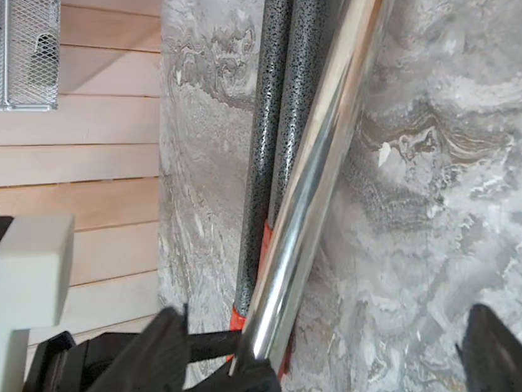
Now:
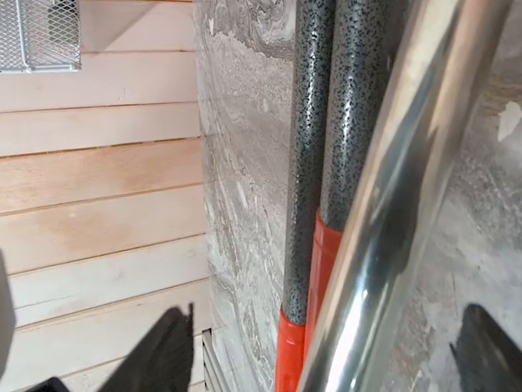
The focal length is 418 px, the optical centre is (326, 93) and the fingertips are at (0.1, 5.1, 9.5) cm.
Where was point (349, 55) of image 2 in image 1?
[291, 110]
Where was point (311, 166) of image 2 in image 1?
[263, 188]
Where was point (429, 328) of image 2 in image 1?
[340, 299]
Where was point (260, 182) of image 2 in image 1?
[217, 212]
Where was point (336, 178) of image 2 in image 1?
[279, 194]
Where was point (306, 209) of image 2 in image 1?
[257, 220]
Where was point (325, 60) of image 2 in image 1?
[275, 112]
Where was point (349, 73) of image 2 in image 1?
[291, 121]
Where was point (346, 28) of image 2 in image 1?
[290, 92]
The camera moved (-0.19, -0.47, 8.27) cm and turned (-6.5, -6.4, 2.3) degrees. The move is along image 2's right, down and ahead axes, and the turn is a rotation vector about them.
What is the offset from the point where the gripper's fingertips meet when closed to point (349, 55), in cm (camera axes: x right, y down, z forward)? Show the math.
Match in image 1: (291, 110)
Lens distortion: small
Without the rotation = (291, 110) rotated by (6.5, 6.4, -2.3) degrees = (338, 63)
Disparity in x = 338 − 349 = -11 px
Pixels from centre = 338 − 326 = 12 px
Depth = (focal length × move right − pixels from centre × move ahead) ÷ disparity = (418 × (-0.19) − 12 × 8.27) ÷ (-11) = (-79.42 − 99.24) ÷ (-11) = -178.66 ÷ (-11) = 16.2 cm
Right of the camera = (x − centre x) × depth ÷ focal length = (349 − 326) × 16.2 ÷ 418 = 0.9 cm
Down from the camera = (y − centre y) × depth ÷ focal length = (55 − 93) × 16.2 ÷ 418 = -1.5 cm
Offset = (right, down, depth) − fingertips = (0.9, -1.5, 16.2) − (0.1, 5.1, 9.5) = (0.8, -6.6, 6.7) cm
Is that point where the fingertips would close? no
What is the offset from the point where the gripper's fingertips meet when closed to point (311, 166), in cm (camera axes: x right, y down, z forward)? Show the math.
Match in image 1: (263, 188)
Lens distortion: small, but non-square pixels can throw off triangulation
Estimated depth ≈ 19.7 cm
Right of the camera ≈ -0.7 cm
Down from the camera ≈ 3.2 cm
Offset = (right, down, depth) − fingertips = (-0.7, 3.2, 19.7) − (0.1, 5.1, 9.5) = (-0.8, -1.9, 10.2) cm
Is that point where the fingertips would close? no
